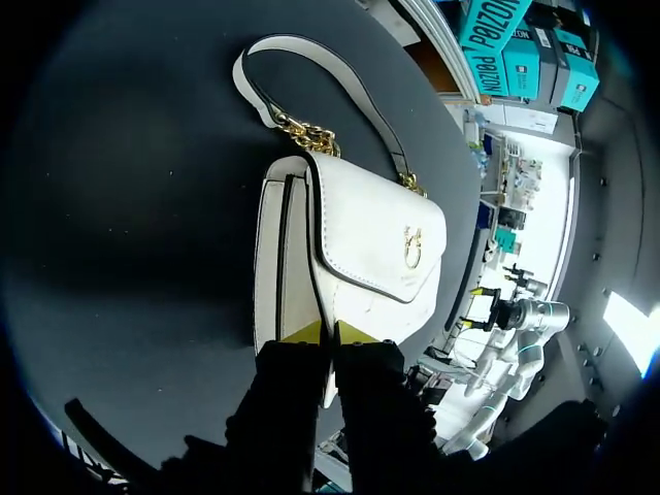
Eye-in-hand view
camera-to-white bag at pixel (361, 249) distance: 111 mm
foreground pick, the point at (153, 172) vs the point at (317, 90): the point at (153, 172)
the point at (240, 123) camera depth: 103 mm
